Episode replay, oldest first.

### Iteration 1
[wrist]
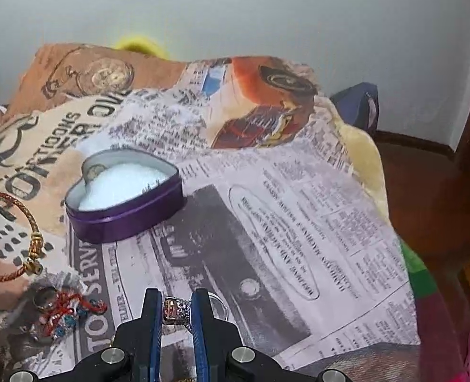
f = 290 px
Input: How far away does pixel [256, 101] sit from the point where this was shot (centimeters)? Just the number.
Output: 58.1
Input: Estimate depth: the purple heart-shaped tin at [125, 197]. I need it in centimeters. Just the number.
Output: 23.3
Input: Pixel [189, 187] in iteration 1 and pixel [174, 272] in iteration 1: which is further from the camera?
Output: pixel [189, 187] in iteration 1
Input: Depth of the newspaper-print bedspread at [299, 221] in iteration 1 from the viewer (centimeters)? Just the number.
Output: 24.7

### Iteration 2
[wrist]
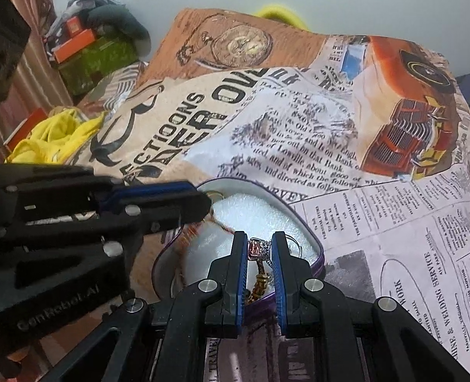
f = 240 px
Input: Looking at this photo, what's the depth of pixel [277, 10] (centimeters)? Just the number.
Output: 96.7
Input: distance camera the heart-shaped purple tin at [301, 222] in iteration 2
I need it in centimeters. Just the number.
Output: 13.8
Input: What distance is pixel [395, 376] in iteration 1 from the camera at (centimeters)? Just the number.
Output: 14.1
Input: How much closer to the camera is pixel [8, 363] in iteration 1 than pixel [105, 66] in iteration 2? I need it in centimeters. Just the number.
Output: 112.0
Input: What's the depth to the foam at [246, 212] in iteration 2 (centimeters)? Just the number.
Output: 16.2
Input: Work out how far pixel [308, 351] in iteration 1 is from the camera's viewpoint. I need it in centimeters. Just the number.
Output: 15.1
